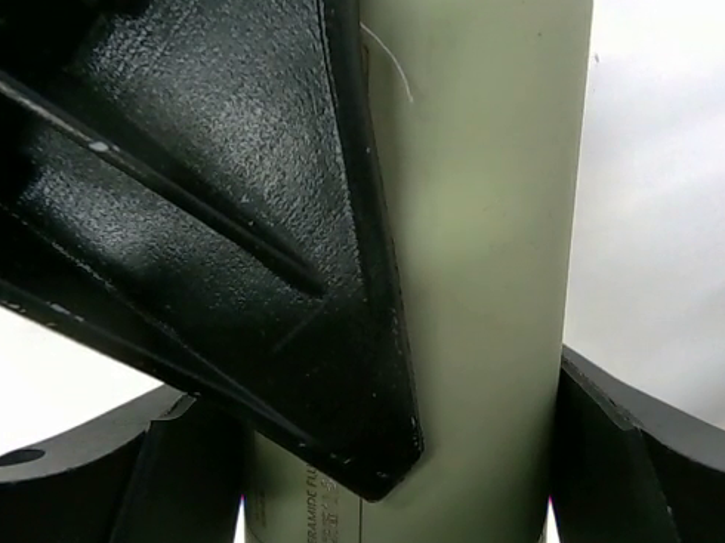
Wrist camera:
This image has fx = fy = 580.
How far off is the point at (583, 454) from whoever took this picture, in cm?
10.5cm
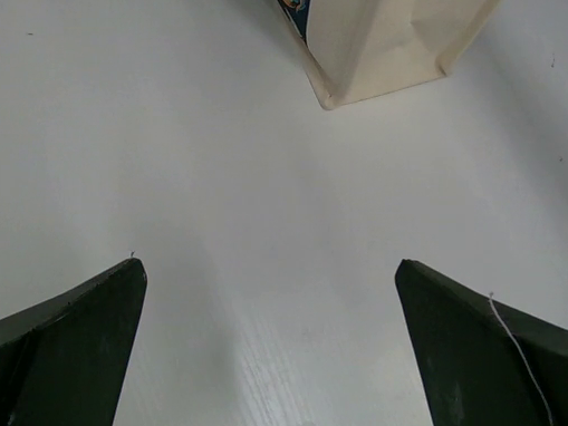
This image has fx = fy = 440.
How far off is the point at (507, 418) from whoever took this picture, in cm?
8.3cm
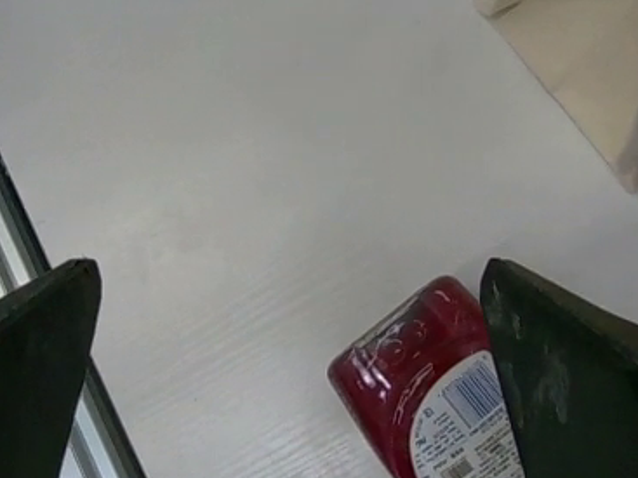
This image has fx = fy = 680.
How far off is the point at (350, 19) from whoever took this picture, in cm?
42.5cm
